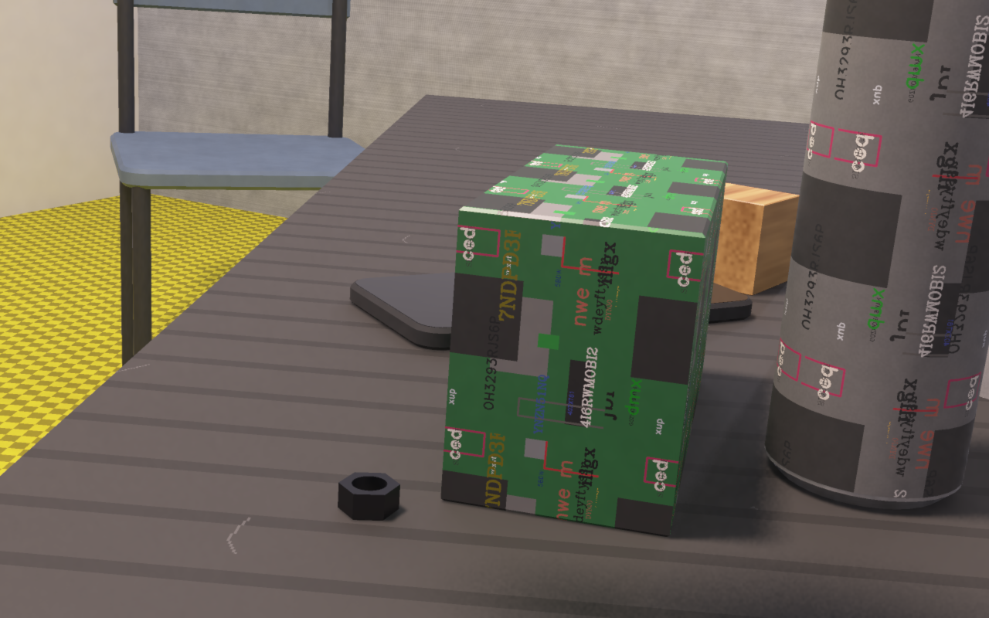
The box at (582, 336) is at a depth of 27.9 centimetres.
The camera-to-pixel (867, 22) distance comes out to 28.6 centimetres.
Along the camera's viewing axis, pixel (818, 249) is 30.5 centimetres out.
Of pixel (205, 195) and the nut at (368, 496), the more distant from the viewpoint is pixel (205, 195).
